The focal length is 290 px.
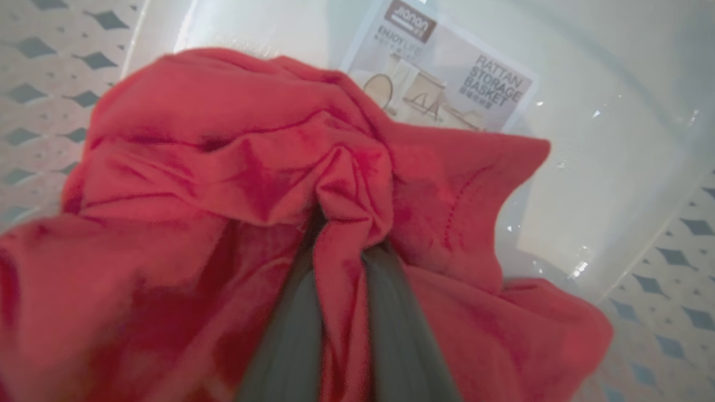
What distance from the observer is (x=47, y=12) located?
7.5 cm

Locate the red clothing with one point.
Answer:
(210, 161)

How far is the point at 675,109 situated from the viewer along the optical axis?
11.2 cm

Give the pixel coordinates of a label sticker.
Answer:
(447, 77)

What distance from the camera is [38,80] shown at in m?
0.081

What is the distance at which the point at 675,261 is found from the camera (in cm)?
11.8

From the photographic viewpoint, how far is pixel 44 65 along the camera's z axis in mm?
80
